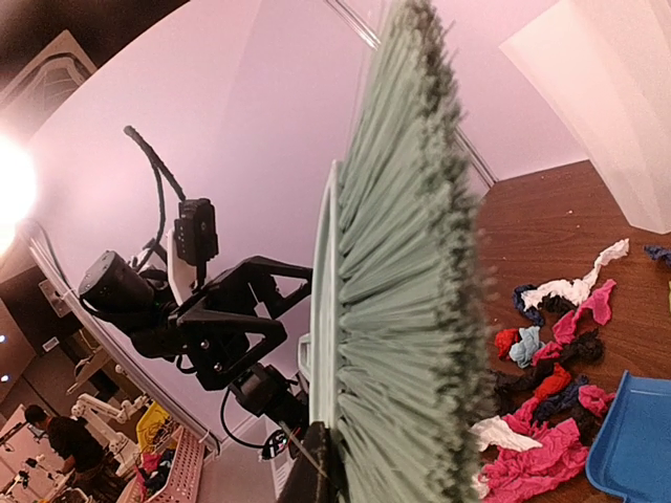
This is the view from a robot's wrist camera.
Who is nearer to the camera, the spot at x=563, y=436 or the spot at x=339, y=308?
spot at x=339, y=308
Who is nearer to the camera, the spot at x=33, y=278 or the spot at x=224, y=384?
spot at x=224, y=384
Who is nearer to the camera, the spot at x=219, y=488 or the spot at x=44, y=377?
spot at x=219, y=488
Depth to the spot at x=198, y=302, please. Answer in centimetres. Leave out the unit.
29.1
